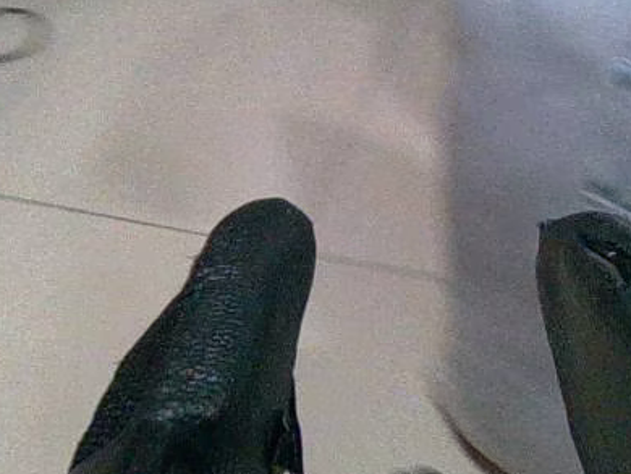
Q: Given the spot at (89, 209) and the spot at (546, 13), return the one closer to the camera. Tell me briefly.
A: That would be the spot at (546, 13).
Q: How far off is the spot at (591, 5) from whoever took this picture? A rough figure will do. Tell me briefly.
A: Roughly 13 in.
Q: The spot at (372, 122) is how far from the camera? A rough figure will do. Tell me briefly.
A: Looks like 34 in.
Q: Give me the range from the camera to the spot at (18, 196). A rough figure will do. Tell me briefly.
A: 35 in from the camera.
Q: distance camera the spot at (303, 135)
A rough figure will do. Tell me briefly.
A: Somewhere near 34 in.
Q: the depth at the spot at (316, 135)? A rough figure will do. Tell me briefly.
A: It's about 34 in away.
